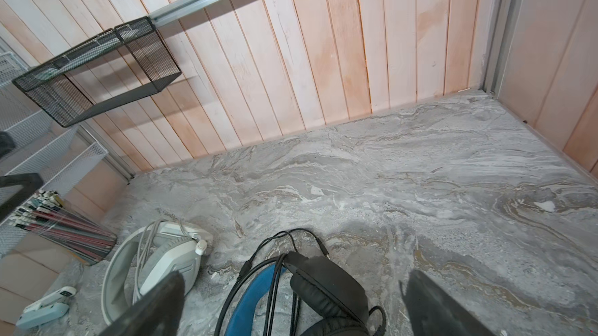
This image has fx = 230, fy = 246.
What's the camera depth reading for the blue-lined headband at column 246, row 309 (millimetres)? Number only.
339
Determine the lateral and vertical displacement of the end effector required to align it with the blue-lined headband at column 246, row 309 in the gripper's own frame. Answer in millimetres.
67 left, 260 down
